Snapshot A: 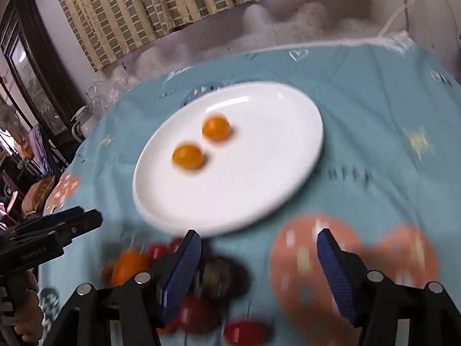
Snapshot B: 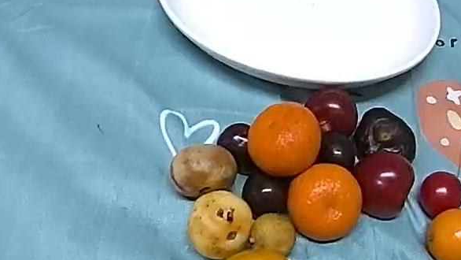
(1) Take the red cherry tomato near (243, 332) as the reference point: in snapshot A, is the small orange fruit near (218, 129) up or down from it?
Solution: up
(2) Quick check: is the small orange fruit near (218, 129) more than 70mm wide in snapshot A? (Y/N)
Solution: N
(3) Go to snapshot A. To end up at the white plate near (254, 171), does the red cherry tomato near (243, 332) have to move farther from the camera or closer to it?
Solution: farther
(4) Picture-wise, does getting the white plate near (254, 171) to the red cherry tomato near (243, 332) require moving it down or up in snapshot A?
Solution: down
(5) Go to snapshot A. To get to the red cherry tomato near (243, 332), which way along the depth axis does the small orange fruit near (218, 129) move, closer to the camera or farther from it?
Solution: closer
